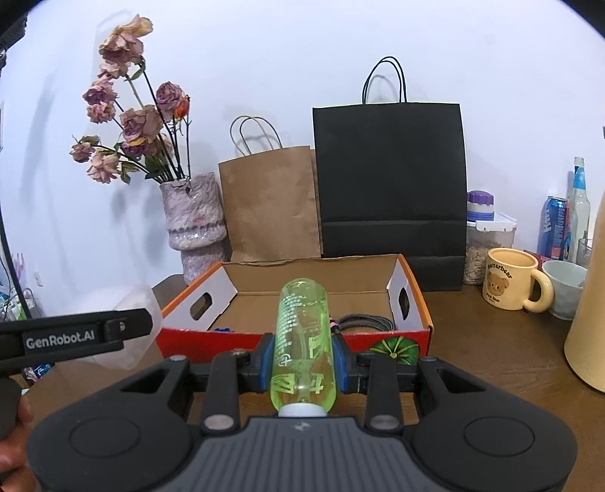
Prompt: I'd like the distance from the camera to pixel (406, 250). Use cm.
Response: 45.6 centimetres.

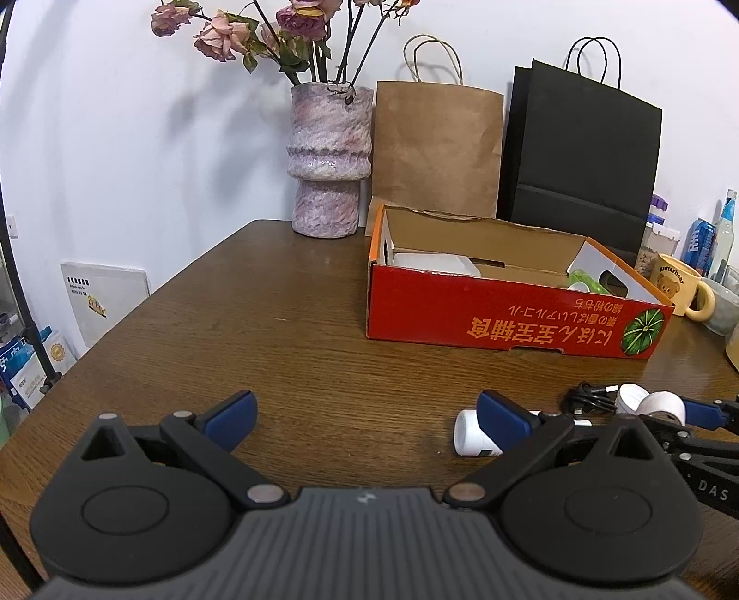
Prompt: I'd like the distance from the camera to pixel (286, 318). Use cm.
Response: 32.3 centimetres.

